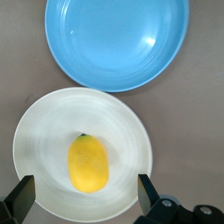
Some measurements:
### how long is the lemon at pixel (87, 163) actually, not in the image
Roughly is fine. Tell me briefly.
The longest measurement of the lemon at pixel (87, 163) is around 8 cm.

### I need the actual distance from the lemon at pixel (87, 163) to the plate at pixel (41, 135), not the on-screen one. Roughly is fine. Tell me briefly.
Straight-line distance, the lemon at pixel (87, 163) to the plate at pixel (41, 135): 11 cm.

### How far should the jaws open to grab the lemon at pixel (87, 163)? Roughly is fine. Tell me briefly.
The true width of the lemon at pixel (87, 163) is 6 cm.

### Estimate how far from the lens the plate at pixel (41, 135) is. Roughly is fine. Tell me briefly.
In camera coordinates, the plate at pixel (41, 135) has a depth of 31 cm.

